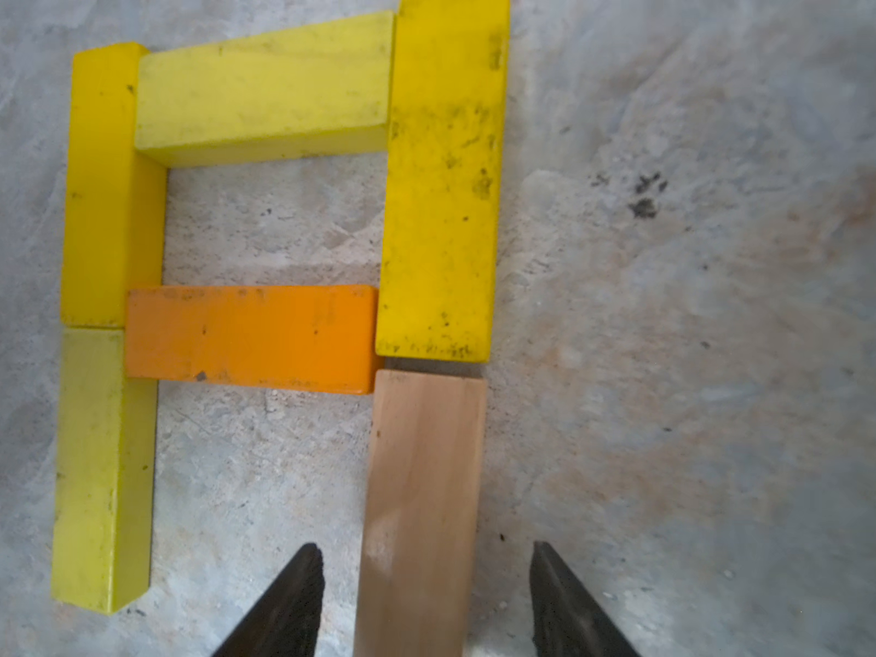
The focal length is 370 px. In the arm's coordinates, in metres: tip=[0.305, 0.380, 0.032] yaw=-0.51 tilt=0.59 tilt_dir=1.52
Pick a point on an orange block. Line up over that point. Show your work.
Orange block: pixel (274, 336)
Where the gripper would land: (424, 554)
Gap right in the picture ≈ -0.045 m
Gap up in the picture ≈ 0.054 m
Picture right, in the arm's axes = (cos(yaw), sin(yaw)) = (cos(-0.51), sin(-0.51)) = (0.873, -0.488)
Picture up, in the arm's axes = (-sin(yaw), cos(yaw)) = (0.488, 0.873)
Move = gap right × picture right + gap up × picture up = -0.045 × (0.873, -0.488) + 0.054 × (0.488, 0.873) = (-0.013, 0.069) m
Goal = tip + move = (0.305, 0.380) + (-0.013, 0.069) = (0.292, 0.449) m
Length of the move = √((-0.013)² + 0.069²) = 0.070 m
Lined up already (within 0.02 m)? 0.070 ≥ 0.02, so no
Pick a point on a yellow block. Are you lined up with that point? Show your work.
Yellow block: pixel (277, 94)
Where the gripper would land: (424, 554)
Gap right in the picture ≈ -0.043 m
Gap up in the picture ≈ 0.120 m
Picture right, in the arm's axes = (cos(yaw), sin(yaw)) = (cos(-0.51), sin(-0.51)) = (0.873, -0.488)
Picture up, in the arm's axes = (-sin(yaw), cos(yaw)) = (0.488, 0.873)
Move = gap right × picture right + gap up × picture up = -0.043 × (0.873, -0.488) + 0.120 × (0.488, 0.873) = (0.021, 0.126) m
Goal = tip + move = (0.305, 0.380) + (0.021, 0.126) = (0.326, 0.506) m
Length of the move = √(0.021² + 0.126²) = 0.128 m
Lined up (within 0.02 m)? 0.128 ≥ 0.02, so no
